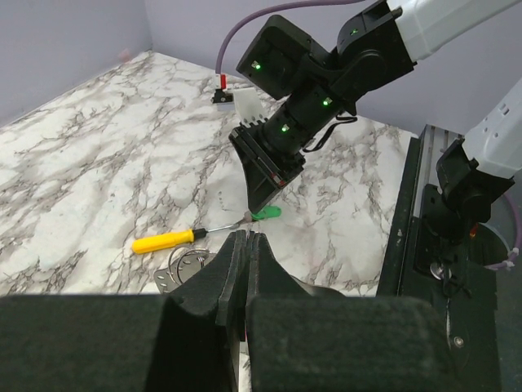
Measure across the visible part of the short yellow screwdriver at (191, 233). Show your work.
Real size ≈ 22.3 cm
Opposite edges: (132, 249), (280, 211)
Apparent size = √((280 - 132)² + (249 - 211)²) = 153 px
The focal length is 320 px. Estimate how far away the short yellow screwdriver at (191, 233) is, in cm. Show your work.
Depth = focal length × real size / apparent size = 320 × 22.3 / 153 = 46.6 cm
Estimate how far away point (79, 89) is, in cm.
69.6
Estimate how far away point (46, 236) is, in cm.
43.7
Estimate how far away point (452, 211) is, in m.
0.450
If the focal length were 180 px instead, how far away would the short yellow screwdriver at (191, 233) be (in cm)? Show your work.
Depth = focal length × real size / apparent size = 180 × 22.3 / 153 = 26.2 cm
